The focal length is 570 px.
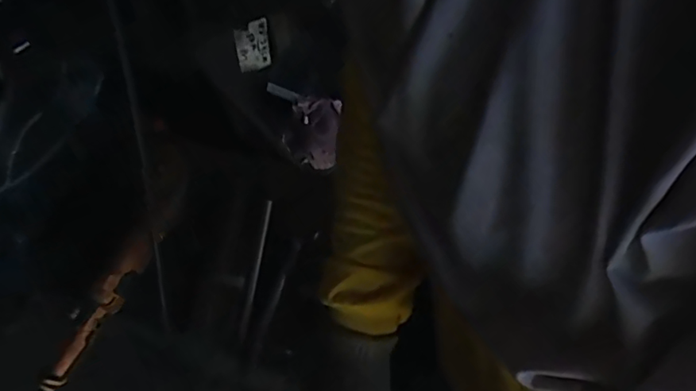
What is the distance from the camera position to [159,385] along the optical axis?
1.243 metres

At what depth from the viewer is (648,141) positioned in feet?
0.597

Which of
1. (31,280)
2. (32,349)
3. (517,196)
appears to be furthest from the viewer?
(32,349)

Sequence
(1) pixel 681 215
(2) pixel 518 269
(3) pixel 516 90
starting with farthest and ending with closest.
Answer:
1. (2) pixel 518 269
2. (3) pixel 516 90
3. (1) pixel 681 215

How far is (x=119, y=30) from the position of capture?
664mm

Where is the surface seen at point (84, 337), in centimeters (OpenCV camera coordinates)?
(-37.7, 20.3, 81.0)

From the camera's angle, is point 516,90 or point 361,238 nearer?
point 516,90

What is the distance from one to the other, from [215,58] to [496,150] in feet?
2.269

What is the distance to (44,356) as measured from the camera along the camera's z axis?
1.124m

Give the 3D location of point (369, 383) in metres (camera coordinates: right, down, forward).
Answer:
(0.016, 0.139, 0.419)

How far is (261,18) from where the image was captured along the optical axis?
0.814 m

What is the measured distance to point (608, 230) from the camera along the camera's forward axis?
0.207 m

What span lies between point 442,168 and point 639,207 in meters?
0.093

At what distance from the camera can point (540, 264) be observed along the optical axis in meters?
0.245

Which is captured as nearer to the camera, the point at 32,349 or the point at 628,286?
the point at 628,286

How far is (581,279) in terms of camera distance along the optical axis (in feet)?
0.752

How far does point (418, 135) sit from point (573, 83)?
8.8cm

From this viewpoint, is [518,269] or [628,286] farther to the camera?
[518,269]

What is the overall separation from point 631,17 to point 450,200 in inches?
4.59

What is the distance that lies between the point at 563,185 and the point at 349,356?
0.828 feet

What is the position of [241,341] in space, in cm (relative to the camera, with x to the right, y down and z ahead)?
(-15.0, 20.4, 79.4)

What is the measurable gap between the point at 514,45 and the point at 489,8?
0.058 ft

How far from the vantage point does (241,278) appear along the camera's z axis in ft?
2.752
